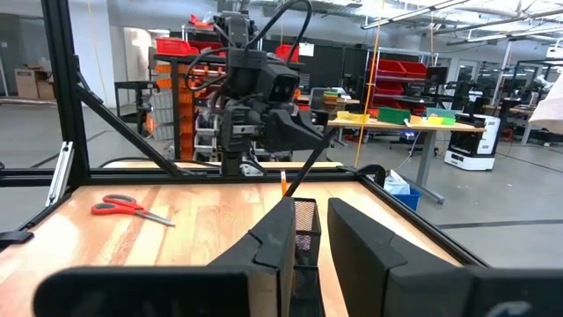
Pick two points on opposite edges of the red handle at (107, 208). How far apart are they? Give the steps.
Real size ≈ 7.7 cm
Edge pixels: (91, 208), (133, 208)
Size in the image = 133 - 91 = 42 px
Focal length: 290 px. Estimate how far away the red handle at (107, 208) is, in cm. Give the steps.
Distance = focal length * real size / size in the image = 290 * 7.7 / 42 = 53.2 cm
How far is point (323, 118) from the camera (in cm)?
47.5
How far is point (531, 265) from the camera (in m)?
1.877
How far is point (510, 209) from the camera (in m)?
2.724
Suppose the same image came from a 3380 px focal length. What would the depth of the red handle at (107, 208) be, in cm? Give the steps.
Distance = focal length * real size / size in the image = 3380 * 7.7 / 42 = 619.7 cm
